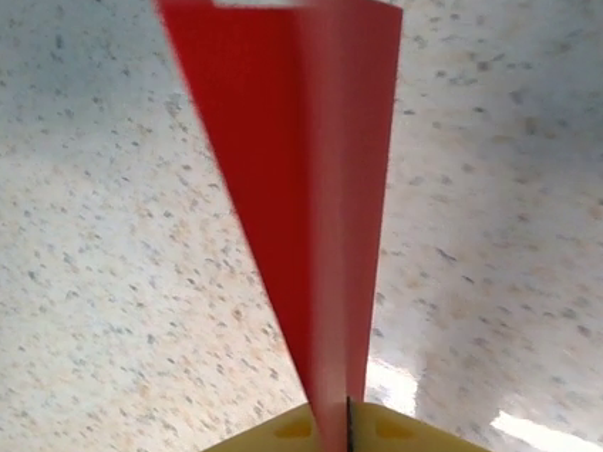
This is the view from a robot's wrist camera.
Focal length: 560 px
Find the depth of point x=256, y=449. 0.073 meters
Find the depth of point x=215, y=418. 0.220 meters
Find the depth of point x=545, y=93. 0.142 meters
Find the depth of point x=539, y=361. 0.154 meters
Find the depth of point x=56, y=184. 0.244 meters
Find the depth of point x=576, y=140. 0.141 meters
